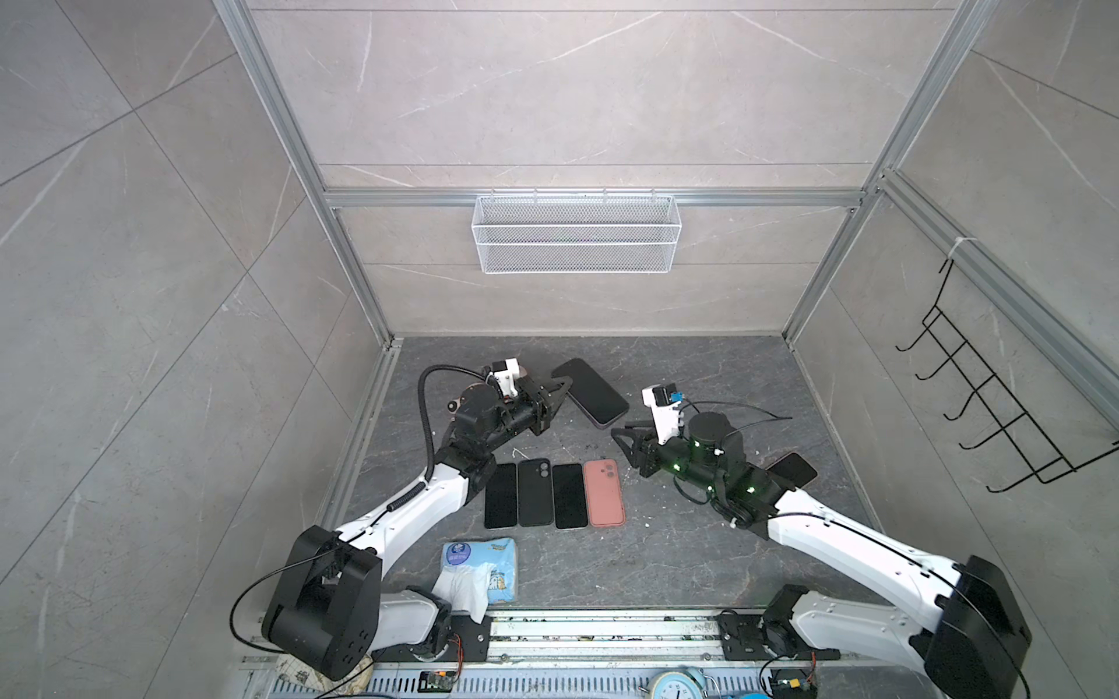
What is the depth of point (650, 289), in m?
1.144
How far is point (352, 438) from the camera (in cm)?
106.8
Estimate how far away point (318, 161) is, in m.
0.886
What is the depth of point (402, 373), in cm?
114.9
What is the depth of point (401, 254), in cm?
106.7
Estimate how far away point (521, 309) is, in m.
1.208
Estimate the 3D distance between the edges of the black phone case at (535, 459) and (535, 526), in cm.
15.0
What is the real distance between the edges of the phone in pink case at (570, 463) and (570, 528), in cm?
14.0
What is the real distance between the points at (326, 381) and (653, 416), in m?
0.753
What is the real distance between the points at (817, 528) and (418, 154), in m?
0.958
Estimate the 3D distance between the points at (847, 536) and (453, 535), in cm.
68.8
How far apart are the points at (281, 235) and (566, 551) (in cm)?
83.1
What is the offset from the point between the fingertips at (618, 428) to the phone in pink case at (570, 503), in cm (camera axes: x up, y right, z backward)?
-17.8, -8.7, -13.8
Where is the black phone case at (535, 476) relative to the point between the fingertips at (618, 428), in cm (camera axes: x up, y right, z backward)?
-13.3, -16.5, -18.7
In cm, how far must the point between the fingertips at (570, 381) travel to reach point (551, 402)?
7.8
